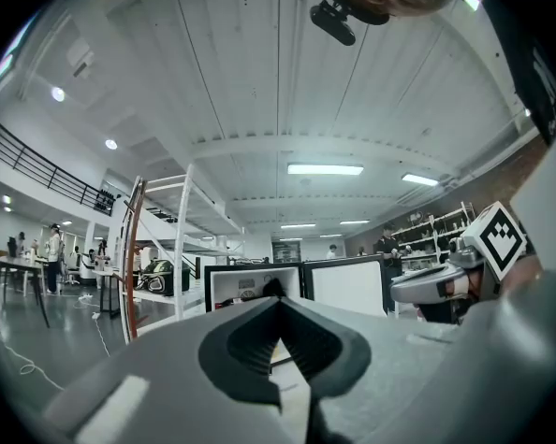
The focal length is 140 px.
Weighing the fridge at (247, 285) against pixel (402, 167) for camera distance, the nearer is the fridge at (247, 285).
The real-world distance between pixel (360, 167) and the fridge at (247, 285) is approximately two hundred seventeen centimetres.
The distance from the camera to pixel (360, 167) is one hundred eighty-seven centimetres.
From where the picture was taken, pixel (167, 307) is about two hundred thirty-eight centimetres away.
Of pixel (350, 109) and pixel (355, 306), the one nearer the lens is pixel (355, 306).
As the crow flies, pixel (361, 127) to pixel (402, 167) is one hundred sixty-one centimetres.
In the real scene, pixel (167, 307) and pixel (350, 109) are separated by four hundred eighty-three centimetres, point to point.
The estimated depth of pixel (361, 127) from the camera is one hundred fifty-seven centimetres.
